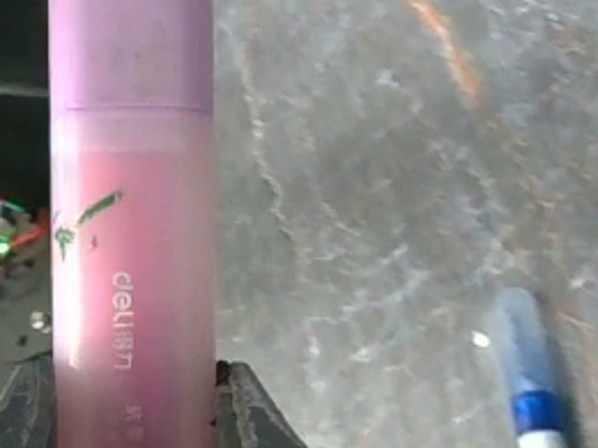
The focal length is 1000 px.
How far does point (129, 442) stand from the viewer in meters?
0.134

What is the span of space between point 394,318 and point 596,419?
75mm

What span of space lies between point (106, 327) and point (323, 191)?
0.768 ft

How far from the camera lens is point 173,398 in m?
0.136

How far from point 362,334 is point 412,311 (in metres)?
0.020

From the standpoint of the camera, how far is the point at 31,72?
0.192 metres

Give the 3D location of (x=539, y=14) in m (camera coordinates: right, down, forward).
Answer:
(0.073, -0.065, 0.327)

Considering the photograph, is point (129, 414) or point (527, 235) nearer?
point (129, 414)

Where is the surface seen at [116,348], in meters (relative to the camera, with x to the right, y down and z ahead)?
(-0.026, 0.017, 0.135)

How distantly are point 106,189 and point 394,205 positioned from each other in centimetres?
21.2

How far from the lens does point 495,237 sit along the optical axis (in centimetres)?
31.0

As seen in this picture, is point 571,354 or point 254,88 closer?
point 571,354

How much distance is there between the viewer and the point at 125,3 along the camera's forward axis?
0.137m

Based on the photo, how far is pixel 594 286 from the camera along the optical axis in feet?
0.932

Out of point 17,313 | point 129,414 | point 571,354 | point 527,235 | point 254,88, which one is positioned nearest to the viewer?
point 129,414

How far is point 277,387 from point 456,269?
79 millimetres

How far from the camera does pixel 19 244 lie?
47.8cm

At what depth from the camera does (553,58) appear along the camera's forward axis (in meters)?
0.319

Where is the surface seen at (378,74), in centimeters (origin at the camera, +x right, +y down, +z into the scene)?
(2.7, -5.3, 36.7)

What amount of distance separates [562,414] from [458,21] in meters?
0.140

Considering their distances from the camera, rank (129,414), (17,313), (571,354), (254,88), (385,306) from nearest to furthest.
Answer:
(129,414) < (571,354) < (385,306) < (254,88) < (17,313)

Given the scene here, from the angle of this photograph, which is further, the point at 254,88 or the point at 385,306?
the point at 254,88

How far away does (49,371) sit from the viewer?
0.131 m
